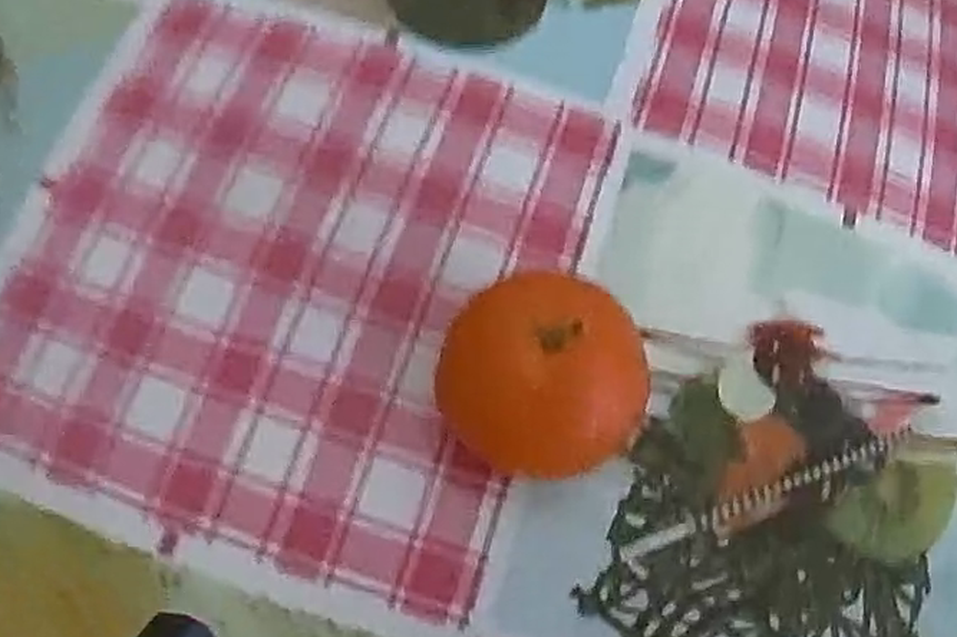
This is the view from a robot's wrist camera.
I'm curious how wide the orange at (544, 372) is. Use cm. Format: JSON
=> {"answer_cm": 3.8}
